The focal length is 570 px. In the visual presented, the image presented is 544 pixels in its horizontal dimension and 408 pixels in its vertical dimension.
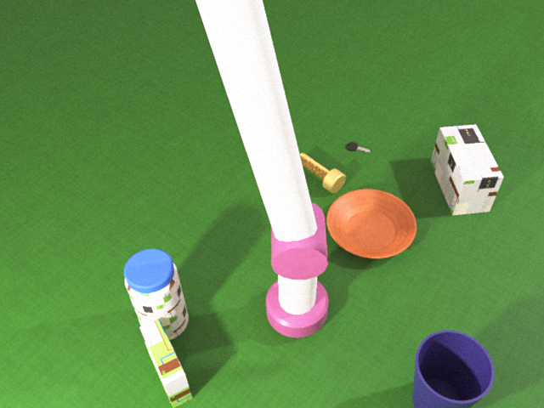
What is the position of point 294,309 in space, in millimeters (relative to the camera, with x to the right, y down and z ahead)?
(31, 142, 765)

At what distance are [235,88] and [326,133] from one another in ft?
1.935

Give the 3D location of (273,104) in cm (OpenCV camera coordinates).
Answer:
(0.1, -8.9, 51.0)

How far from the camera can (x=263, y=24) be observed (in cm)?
46.3

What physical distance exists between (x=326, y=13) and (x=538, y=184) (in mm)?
659

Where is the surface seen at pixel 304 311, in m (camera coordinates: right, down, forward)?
(0.045, 0.146, 0.772)

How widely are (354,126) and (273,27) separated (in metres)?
0.378

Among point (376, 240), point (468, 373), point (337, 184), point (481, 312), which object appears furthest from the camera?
point (337, 184)

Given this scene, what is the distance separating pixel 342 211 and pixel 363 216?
0.120 ft

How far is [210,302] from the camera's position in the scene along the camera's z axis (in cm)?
83.1

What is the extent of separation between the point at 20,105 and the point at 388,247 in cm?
76.0

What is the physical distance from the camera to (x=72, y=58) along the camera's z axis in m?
1.238

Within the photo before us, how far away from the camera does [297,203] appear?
0.609 metres

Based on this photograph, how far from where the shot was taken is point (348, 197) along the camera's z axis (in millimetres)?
933

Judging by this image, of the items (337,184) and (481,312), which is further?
(337,184)

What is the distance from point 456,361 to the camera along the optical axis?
70.4 cm

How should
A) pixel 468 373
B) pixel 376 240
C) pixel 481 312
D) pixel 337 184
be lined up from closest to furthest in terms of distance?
pixel 468 373 < pixel 481 312 < pixel 376 240 < pixel 337 184

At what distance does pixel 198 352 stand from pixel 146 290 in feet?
0.455

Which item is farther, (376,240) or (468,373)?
(376,240)

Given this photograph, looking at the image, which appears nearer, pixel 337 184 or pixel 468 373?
pixel 468 373

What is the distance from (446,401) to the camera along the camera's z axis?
62.2 centimetres

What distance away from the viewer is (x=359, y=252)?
2.832ft

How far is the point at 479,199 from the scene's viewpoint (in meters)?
0.905
